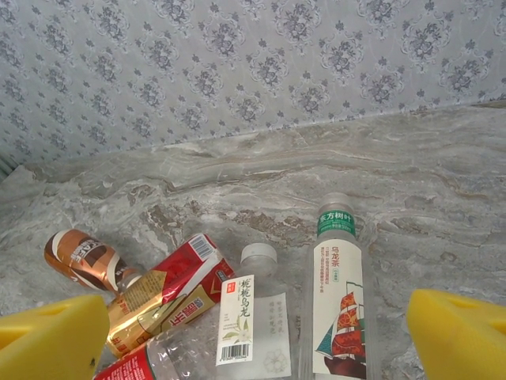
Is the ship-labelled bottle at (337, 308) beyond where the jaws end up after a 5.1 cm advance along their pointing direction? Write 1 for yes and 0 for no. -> 1
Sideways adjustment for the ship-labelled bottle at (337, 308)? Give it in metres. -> right 0.066 m
